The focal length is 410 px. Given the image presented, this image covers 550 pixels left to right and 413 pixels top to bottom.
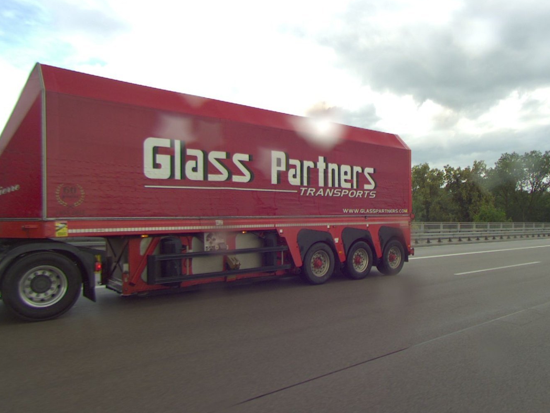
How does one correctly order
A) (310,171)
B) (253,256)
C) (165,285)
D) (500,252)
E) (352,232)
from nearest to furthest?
(165,285)
(253,256)
(310,171)
(352,232)
(500,252)

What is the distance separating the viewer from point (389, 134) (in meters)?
11.6

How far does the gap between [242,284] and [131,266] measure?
2553 mm

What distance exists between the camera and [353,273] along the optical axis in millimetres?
10949

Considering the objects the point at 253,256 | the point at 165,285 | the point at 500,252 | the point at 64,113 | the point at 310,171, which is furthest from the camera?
the point at 500,252

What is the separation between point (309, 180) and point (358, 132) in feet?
7.61

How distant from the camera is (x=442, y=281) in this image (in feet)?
31.2

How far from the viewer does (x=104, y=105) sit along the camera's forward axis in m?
6.98

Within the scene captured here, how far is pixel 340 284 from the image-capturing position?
9.29 metres

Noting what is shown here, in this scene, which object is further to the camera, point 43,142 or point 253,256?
point 253,256

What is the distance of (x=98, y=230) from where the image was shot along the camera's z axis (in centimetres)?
684

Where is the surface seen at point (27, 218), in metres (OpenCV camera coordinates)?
(-3.92, 0.19, 7.00)

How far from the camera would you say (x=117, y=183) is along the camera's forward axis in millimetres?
7076

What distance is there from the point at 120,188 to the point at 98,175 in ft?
1.27

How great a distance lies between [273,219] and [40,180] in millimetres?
4161

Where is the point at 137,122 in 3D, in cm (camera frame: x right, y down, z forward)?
(-229, -136, 726)

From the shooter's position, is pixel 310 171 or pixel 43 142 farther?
pixel 310 171

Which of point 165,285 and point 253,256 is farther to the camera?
point 253,256

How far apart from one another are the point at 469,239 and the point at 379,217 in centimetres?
2038

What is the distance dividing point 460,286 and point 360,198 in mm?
3169

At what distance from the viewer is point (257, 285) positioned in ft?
30.4

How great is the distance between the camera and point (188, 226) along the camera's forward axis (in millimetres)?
7766

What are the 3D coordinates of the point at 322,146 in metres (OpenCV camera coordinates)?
(1.14, -1.36, 9.68)
